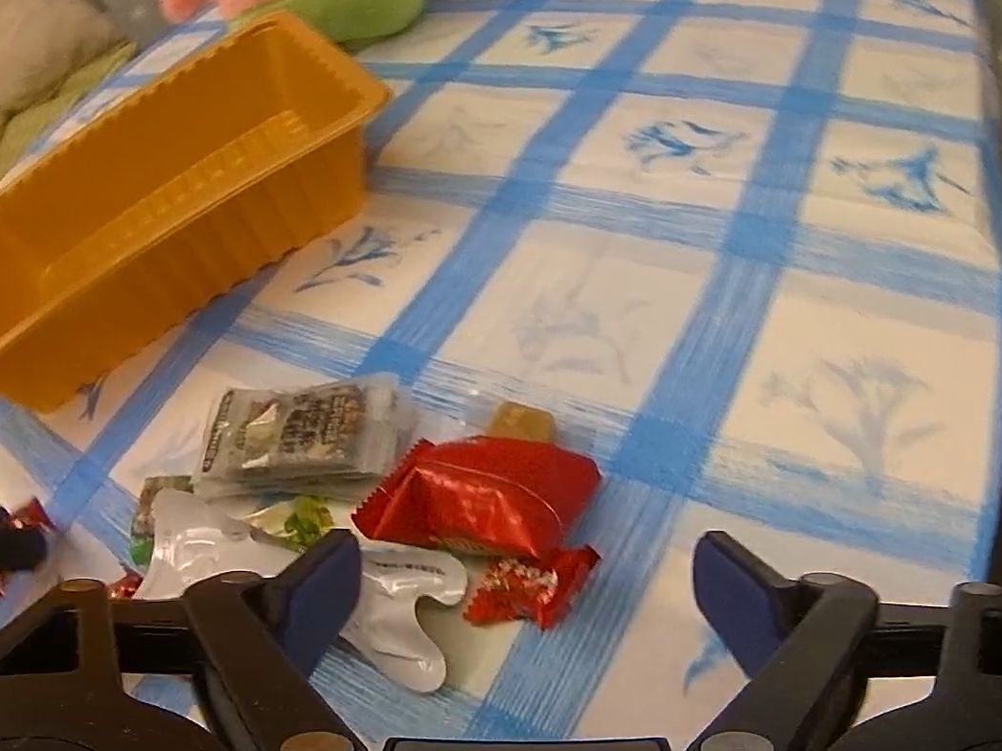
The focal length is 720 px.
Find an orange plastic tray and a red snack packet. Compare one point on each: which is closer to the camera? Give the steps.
Orange plastic tray: at (142, 177), depth ≈ 42.9 cm
Red snack packet: at (488, 493), depth ≈ 19.8 cm
Comparison: 19.8 < 42.9
Closer to the camera: red snack packet
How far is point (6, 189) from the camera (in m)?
0.386
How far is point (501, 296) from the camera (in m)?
0.299
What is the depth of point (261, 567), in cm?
20.6
